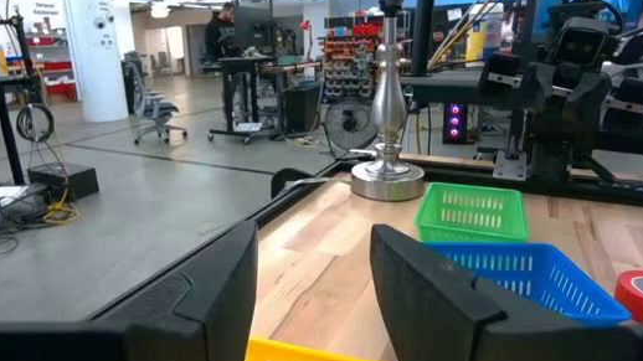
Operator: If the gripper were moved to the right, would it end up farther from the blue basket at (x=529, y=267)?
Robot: no
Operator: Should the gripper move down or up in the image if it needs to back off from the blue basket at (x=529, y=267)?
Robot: up
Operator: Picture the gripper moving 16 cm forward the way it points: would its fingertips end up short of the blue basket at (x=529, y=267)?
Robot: yes
